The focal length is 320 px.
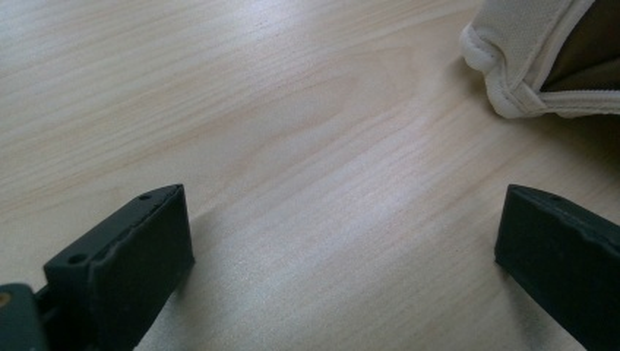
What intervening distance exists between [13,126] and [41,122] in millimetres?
10

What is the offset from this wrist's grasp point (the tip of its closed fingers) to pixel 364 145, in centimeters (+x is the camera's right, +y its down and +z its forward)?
(1.1, -1.9, 0.8)

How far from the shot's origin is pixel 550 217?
0.236 ft

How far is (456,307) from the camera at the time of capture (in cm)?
9.6

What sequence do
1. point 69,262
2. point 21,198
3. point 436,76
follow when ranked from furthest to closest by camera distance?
point 436,76 > point 21,198 > point 69,262

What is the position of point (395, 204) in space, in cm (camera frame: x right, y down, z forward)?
(3.0, 1.0, 11.1)

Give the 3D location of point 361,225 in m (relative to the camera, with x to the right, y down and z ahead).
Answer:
(0.018, 0.017, 0.108)

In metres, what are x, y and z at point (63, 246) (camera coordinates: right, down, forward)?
(-0.082, 0.024, 0.105)

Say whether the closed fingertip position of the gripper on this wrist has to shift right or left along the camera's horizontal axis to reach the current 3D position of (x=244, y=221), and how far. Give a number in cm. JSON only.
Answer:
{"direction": "left", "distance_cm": 3.2}

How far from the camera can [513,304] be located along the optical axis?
9.7cm

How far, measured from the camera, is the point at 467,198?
0.112 meters

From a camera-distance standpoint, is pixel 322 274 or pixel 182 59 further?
pixel 182 59

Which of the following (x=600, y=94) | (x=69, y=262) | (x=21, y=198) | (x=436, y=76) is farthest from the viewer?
(x=436, y=76)

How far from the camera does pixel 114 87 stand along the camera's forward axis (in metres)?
0.134

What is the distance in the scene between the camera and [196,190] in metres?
0.114

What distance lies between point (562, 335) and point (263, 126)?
0.113 metres

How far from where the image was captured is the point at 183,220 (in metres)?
0.079

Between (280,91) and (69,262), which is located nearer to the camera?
(69,262)

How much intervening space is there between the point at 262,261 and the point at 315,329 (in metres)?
0.026

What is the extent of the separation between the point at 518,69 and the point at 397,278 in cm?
8.4

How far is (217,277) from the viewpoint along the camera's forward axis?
0.101 meters

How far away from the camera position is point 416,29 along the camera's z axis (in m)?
0.149

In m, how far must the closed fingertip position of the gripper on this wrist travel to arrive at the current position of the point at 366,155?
0.020

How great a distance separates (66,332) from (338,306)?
0.068m

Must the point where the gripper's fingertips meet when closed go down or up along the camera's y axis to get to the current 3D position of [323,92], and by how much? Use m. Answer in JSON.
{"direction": "up", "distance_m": 0.042}

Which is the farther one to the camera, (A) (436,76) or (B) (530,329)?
(A) (436,76)

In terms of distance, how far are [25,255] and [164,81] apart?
0.264ft
